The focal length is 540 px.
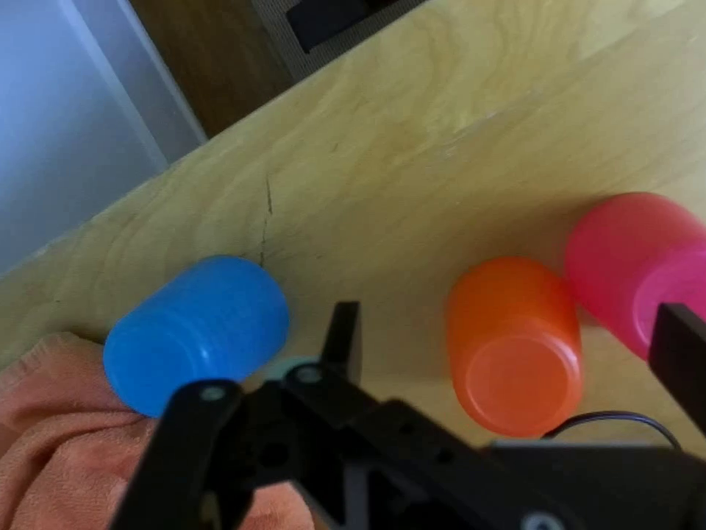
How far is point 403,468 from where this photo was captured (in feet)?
0.268

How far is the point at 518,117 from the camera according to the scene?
0.281 metres

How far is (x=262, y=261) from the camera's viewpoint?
0.335 meters

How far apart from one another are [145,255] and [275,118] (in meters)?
0.122

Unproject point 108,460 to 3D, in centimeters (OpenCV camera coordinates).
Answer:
(-14.6, 11.8, 33.9)

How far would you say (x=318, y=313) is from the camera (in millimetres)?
335

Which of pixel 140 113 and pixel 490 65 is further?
pixel 140 113

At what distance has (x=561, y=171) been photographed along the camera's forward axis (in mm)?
282

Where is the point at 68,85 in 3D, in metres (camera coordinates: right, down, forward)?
(-0.435, -0.276, 0.876)

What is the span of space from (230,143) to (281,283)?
0.087 meters

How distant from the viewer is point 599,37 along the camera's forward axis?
263mm

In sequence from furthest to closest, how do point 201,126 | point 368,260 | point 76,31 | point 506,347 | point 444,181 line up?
point 201,126, point 76,31, point 368,260, point 444,181, point 506,347

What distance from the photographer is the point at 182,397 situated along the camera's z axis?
10.9cm

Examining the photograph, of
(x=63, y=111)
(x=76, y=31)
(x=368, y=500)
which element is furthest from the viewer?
(x=76, y=31)

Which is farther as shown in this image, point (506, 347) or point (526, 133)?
point (526, 133)

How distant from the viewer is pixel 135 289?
1.179 feet

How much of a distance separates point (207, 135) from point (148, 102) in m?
0.146

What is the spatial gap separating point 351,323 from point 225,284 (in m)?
0.176

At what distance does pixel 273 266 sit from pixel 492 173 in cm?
14.1

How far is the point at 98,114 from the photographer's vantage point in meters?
0.903

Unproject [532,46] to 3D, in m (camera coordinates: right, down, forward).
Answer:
(0.093, -0.112, 0.271)

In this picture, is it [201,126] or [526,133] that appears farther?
[201,126]

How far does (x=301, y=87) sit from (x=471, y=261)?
136 mm
